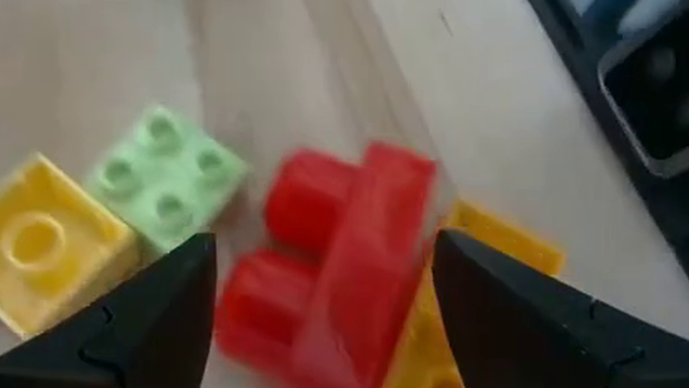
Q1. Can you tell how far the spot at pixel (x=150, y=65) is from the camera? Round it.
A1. 17cm

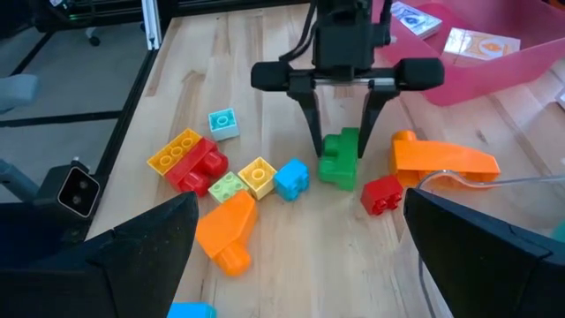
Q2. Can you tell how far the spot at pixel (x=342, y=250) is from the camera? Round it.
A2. 27cm

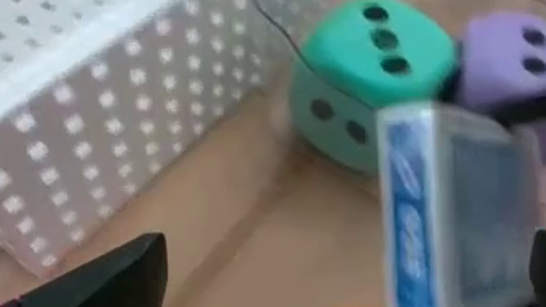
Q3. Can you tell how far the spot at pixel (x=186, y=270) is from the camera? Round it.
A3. 31cm

